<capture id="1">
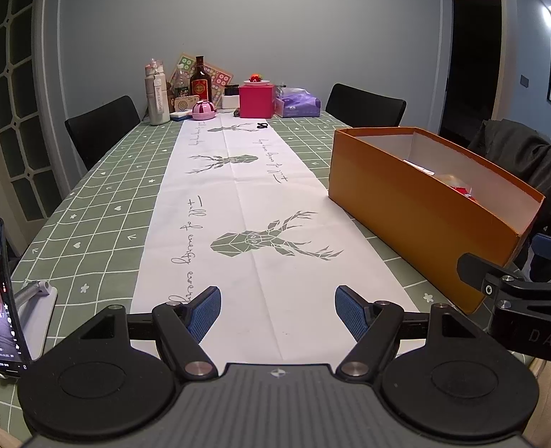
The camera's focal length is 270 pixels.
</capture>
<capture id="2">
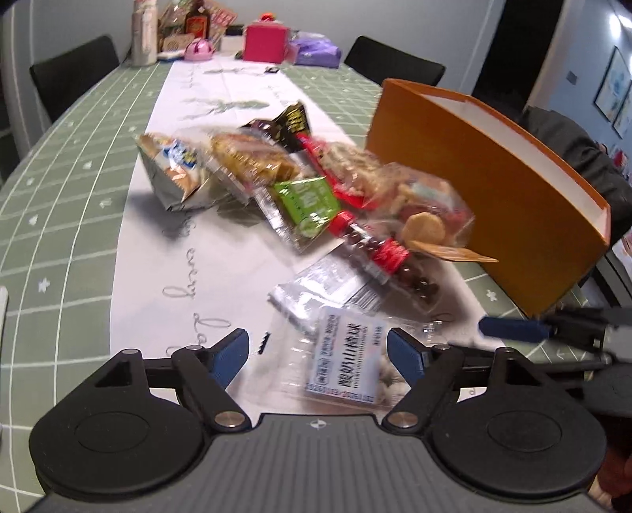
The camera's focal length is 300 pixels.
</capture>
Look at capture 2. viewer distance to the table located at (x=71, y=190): 9 inches
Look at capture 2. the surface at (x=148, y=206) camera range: 10 inches
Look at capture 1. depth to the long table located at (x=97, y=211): 16 inches
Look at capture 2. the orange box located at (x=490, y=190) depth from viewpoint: 9 inches
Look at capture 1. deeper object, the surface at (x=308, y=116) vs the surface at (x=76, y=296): the surface at (x=308, y=116)
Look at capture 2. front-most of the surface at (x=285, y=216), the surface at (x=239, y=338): the surface at (x=239, y=338)
